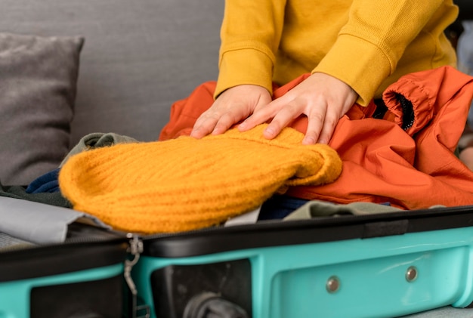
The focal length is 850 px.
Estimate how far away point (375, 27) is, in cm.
94.3
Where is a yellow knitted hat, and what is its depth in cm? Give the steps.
Location: (190, 179)
Endpoints: (63, 195), (340, 161)
Size in the image = √((340 − 63)² + (195 − 161)²) = 279 px
Real size ≈ 25.0 cm
Depth = focal length × real size / size in the image = 850 × 25.0 / 279 = 76.2 cm
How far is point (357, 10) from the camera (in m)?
0.961
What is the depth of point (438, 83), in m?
0.912
